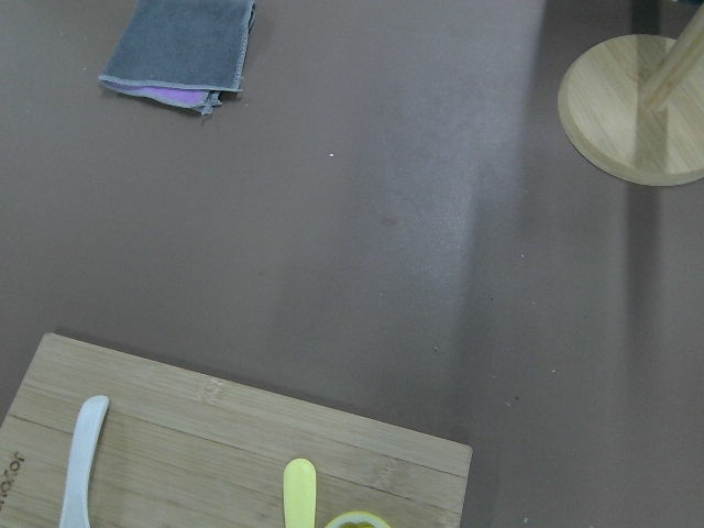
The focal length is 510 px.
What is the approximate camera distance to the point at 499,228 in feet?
1.355

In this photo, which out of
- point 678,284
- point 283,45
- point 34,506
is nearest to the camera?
point 34,506

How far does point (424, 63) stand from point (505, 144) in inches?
4.41

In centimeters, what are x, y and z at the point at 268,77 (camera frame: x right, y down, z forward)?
(-8.0, -17.4, 47.9)

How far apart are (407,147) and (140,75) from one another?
0.260 meters

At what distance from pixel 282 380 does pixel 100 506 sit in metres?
0.145

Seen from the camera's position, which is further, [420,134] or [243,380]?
[420,134]

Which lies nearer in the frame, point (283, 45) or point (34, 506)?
point (34, 506)

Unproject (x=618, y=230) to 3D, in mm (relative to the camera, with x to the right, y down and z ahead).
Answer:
(212, -26, 406)

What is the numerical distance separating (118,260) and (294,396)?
0.189 meters

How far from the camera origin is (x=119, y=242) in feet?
1.408

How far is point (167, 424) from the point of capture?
35.8 cm

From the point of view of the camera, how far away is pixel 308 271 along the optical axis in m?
0.410

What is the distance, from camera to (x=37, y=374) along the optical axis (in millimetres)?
376

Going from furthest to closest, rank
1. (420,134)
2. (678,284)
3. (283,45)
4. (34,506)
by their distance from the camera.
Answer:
(283,45) > (420,134) > (678,284) > (34,506)

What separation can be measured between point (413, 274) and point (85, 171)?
30.7 centimetres

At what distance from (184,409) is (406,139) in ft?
0.931

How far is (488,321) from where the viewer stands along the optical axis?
15.25 inches

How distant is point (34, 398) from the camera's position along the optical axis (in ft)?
1.212

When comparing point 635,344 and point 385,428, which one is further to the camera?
point 635,344

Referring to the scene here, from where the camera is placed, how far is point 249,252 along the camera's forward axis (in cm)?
41.9

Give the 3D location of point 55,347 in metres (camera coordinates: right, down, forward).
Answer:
(-0.224, 0.064, 0.383)

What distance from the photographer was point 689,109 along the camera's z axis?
426 millimetres
